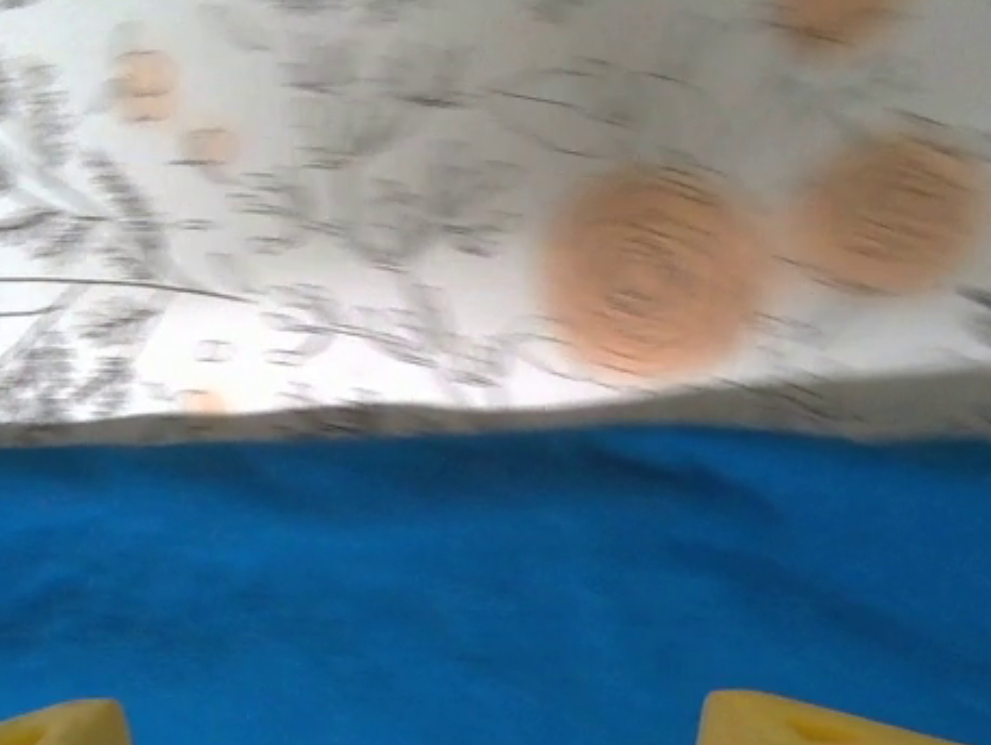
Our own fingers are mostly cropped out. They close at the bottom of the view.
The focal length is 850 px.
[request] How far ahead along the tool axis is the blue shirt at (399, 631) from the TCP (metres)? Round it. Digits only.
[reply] 0.07
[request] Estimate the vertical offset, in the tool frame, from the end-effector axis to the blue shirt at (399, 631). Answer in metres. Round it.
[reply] 0.04 down
